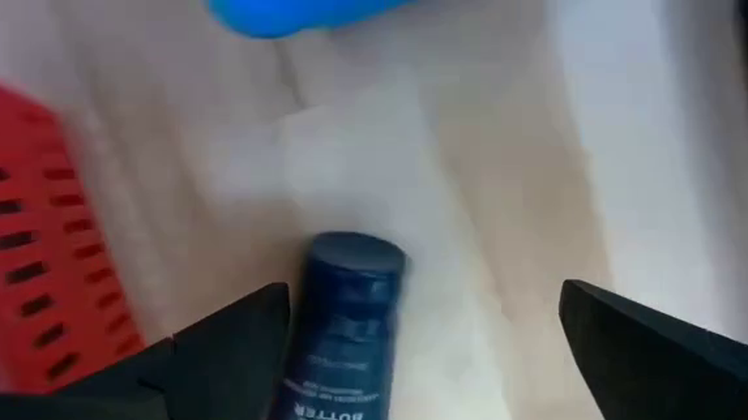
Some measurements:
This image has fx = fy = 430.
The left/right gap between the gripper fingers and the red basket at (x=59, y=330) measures 8.6 cm to the left.
